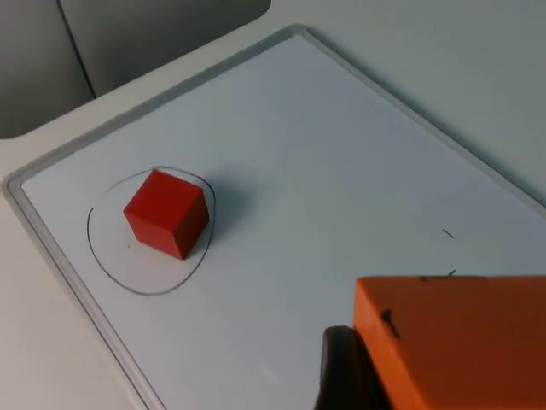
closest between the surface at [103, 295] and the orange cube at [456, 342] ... The orange cube at [456, 342]
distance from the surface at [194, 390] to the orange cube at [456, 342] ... 34 cm
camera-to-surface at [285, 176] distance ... 52 cm
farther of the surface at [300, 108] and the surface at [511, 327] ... The surface at [300, 108]
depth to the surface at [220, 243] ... 48 cm
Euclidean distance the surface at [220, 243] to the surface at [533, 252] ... 28 cm
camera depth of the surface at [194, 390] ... 40 cm
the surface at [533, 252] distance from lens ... 46 cm
